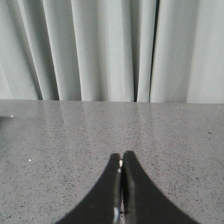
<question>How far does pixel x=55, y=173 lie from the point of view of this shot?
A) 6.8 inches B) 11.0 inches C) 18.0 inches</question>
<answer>C) 18.0 inches</answer>
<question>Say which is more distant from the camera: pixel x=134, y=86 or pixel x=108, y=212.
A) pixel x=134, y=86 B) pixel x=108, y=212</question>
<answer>A) pixel x=134, y=86</answer>
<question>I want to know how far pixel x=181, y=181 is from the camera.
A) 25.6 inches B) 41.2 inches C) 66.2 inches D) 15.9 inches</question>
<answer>D) 15.9 inches</answer>
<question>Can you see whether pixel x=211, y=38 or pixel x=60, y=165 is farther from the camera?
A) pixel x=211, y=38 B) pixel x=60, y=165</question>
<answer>A) pixel x=211, y=38</answer>
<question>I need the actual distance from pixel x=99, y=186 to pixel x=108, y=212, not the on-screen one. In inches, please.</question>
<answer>0.6 inches</answer>
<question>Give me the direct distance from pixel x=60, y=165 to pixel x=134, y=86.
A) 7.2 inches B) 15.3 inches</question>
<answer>B) 15.3 inches</answer>
